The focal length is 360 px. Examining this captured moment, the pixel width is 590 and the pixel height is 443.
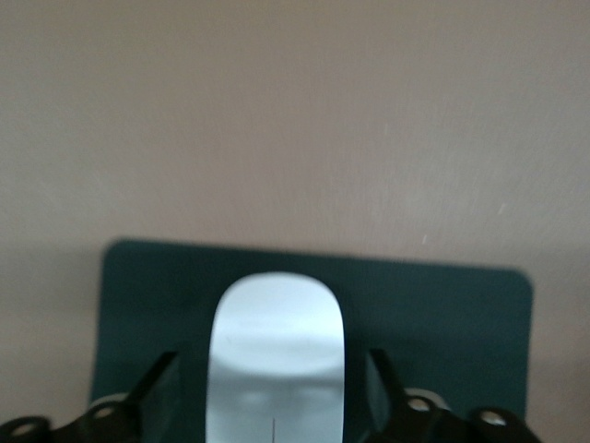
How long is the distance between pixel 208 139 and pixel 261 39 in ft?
0.177

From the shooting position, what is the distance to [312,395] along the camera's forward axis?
15.5 centimetres

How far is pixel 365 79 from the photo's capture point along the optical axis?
0.555 ft

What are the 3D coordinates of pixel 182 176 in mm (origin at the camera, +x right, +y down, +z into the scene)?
(-55, -23, 171)

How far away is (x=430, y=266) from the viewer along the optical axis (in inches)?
6.71

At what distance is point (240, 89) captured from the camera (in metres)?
0.170

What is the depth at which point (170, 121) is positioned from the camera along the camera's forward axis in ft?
0.559

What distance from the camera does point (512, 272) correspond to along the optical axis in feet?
0.556

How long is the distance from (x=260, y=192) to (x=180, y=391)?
0.093 meters

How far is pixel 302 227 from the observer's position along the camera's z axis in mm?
170

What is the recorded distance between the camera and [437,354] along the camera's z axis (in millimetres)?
171

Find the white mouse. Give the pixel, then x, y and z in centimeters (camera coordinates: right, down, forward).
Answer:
[275, 314], at (-1.0, 3.9, 15.9)

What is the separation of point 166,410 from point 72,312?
2.97 inches

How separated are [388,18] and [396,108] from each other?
4.3 centimetres

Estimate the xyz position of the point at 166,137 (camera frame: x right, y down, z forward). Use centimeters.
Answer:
(-6.3, -4.2, 17.1)
